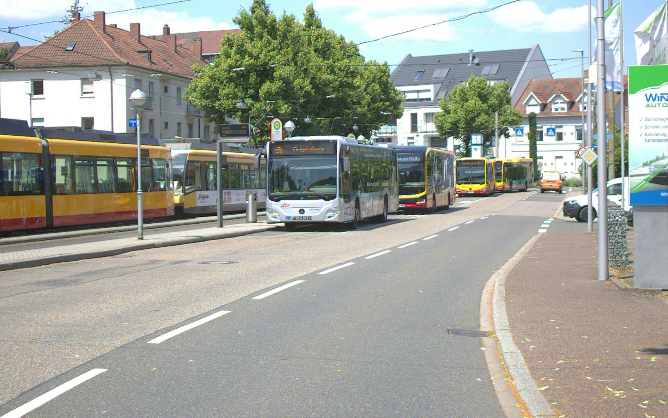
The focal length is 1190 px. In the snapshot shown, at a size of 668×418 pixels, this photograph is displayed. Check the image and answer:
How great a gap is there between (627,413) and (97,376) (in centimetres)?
413

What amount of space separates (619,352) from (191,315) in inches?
208

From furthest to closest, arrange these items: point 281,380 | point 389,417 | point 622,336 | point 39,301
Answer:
point 39,301, point 622,336, point 281,380, point 389,417

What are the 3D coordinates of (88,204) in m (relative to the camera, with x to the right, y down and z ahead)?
(-7.88, 0.01, 38.65)

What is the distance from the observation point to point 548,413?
8185 millimetres

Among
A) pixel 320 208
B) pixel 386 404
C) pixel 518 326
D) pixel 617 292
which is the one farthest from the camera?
pixel 320 208

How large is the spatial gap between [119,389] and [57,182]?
2854cm

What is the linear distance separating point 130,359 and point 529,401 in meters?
3.63

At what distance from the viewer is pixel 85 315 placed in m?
13.9

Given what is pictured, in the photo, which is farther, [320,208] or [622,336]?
[320,208]

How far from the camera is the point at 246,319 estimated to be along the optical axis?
13609 mm

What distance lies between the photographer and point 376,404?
8.55 metres

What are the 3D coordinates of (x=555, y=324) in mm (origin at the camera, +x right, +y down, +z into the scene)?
(2506, 1328, 13373)

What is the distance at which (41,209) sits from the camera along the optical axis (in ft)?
116

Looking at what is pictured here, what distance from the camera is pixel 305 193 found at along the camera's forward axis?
37979 mm

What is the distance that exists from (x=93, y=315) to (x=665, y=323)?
650cm

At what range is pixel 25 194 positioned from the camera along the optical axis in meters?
35.6

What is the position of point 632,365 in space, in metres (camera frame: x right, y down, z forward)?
(2.55, 1.35, 10.11)

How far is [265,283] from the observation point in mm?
18369

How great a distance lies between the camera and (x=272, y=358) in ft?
34.8

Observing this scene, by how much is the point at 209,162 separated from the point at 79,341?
3999 centimetres

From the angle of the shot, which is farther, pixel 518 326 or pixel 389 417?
pixel 518 326

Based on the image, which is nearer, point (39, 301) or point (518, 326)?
point (518, 326)
